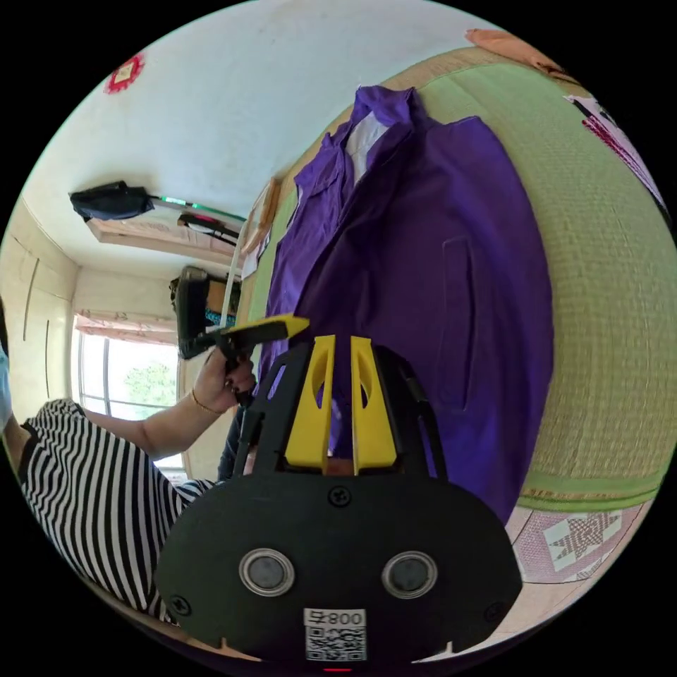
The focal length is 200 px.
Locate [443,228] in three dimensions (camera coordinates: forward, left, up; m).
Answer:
(0.173, -0.109, 0.122)

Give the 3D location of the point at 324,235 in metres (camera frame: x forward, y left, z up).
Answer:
(0.383, 0.034, 0.229)

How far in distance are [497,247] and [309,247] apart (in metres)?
0.39

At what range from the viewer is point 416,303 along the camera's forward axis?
0.635 ft

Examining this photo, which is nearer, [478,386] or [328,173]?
[478,386]

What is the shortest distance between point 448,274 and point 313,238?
1.151ft

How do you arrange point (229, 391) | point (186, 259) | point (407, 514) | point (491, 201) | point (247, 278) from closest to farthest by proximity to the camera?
1. point (407, 514)
2. point (491, 201)
3. point (229, 391)
4. point (247, 278)
5. point (186, 259)

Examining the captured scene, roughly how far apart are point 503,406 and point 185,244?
2404mm

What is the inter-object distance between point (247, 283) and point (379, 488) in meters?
1.10

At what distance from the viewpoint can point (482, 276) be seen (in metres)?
0.14

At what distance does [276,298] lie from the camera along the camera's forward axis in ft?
1.72

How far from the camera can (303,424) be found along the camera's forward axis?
7.0cm

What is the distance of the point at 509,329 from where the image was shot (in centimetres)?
11.8

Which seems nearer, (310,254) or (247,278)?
(310,254)

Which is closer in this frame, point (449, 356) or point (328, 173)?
point (449, 356)

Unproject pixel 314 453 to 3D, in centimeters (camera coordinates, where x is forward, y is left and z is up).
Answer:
(6.1, 0.9, -3.7)

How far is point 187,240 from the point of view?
1.41m

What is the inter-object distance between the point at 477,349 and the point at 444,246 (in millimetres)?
109

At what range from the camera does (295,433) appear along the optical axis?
0.07 metres

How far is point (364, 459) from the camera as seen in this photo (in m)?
0.06

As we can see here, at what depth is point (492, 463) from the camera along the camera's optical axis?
0.353 feet

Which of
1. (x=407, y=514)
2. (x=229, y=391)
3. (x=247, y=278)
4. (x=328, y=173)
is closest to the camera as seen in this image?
(x=407, y=514)

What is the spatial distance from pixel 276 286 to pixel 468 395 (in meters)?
0.52
